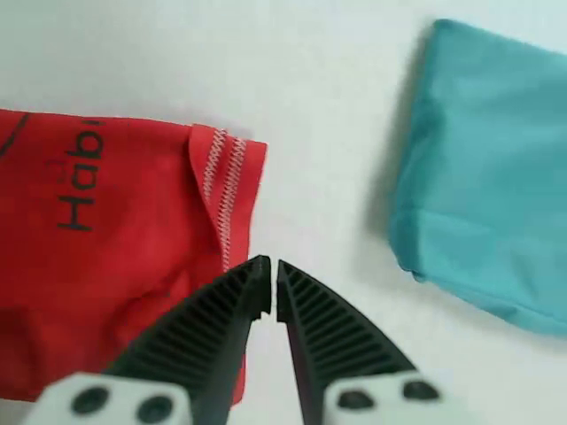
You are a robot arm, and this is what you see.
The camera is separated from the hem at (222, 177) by 20.0 centimeters.
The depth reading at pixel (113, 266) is 19.8 centimeters.
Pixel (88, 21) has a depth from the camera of 21.2 centimeters.
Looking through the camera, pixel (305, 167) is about 21.9 centimeters away.
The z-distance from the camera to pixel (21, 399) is 19.8 centimeters.
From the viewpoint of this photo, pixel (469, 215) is 19.6 centimeters away.
